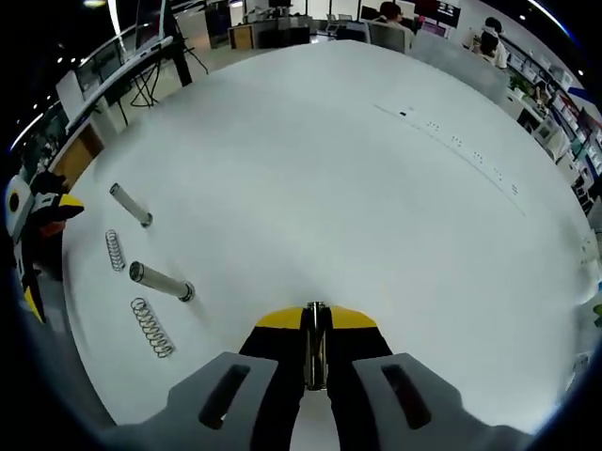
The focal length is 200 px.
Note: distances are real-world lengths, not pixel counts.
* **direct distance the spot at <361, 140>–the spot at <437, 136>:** 13 cm
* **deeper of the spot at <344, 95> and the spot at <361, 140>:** the spot at <344, 95>
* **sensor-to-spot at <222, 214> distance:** 16 cm
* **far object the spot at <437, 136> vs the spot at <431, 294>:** the spot at <437, 136>
